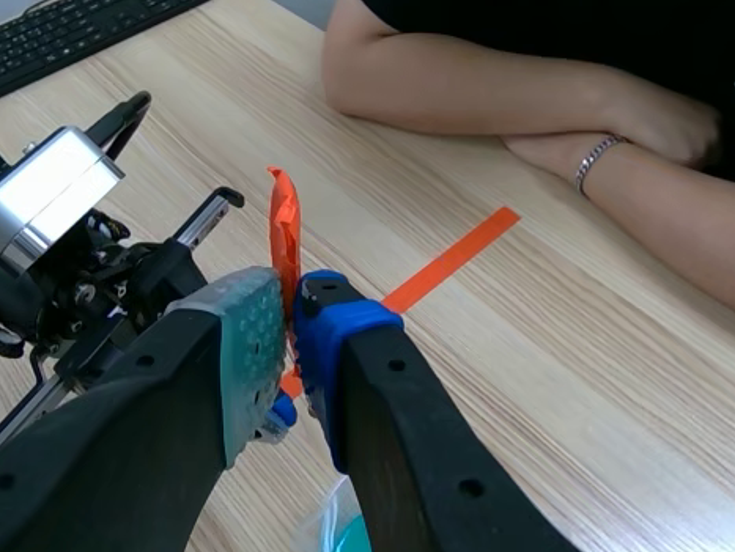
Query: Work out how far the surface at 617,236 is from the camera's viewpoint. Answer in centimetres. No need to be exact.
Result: 51 cm
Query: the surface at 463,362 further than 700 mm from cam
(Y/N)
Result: N
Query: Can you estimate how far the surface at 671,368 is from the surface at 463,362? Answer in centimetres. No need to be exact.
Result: 15 cm
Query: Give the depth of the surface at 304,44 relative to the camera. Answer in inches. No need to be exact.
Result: 28 in
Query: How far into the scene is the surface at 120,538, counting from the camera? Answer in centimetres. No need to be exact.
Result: 7 cm
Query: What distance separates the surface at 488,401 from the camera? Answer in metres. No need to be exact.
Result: 0.44 m
